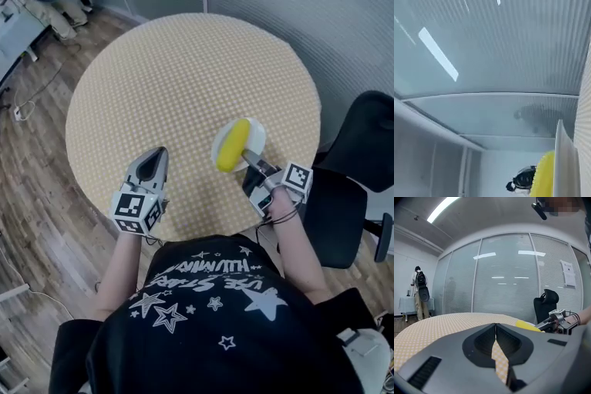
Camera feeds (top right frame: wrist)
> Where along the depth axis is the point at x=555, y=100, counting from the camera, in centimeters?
103.9cm
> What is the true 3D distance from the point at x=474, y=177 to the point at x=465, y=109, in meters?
2.221m
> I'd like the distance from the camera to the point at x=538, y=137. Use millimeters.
1958mm
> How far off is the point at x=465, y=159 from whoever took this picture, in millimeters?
3067mm
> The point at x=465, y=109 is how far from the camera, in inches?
61.4in
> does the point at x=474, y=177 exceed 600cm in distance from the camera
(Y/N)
N
